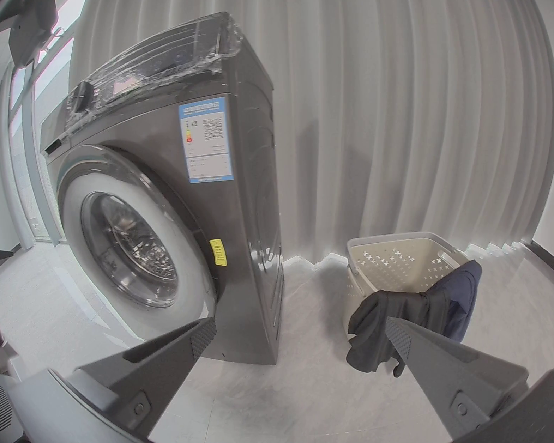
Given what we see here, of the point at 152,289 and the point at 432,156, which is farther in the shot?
the point at 432,156

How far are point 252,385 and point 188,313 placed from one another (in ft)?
1.177

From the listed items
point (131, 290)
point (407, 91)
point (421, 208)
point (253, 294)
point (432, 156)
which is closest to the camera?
point (253, 294)

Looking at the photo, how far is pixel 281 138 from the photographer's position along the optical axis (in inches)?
29.02

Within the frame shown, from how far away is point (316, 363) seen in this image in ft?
1.671

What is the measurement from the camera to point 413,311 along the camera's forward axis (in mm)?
316

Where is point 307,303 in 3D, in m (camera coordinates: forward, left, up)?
(0.753, -0.127, -0.358)

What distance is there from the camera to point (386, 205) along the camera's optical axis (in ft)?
2.683

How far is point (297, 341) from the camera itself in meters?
0.596

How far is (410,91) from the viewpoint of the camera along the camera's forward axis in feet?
1.815

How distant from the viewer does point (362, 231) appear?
0.846 m

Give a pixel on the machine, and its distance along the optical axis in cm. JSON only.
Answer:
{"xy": [238, 189], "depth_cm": 25.9}

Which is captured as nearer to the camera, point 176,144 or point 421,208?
point 176,144

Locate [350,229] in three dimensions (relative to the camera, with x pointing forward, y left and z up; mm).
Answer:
(892, -373, -40)

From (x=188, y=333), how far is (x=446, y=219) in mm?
1224

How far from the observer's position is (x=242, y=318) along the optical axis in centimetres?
38.7

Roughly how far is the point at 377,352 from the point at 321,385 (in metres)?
0.249

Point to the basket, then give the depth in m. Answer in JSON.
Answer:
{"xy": [409, 259], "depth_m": 0.587}

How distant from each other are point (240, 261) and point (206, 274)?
61 millimetres
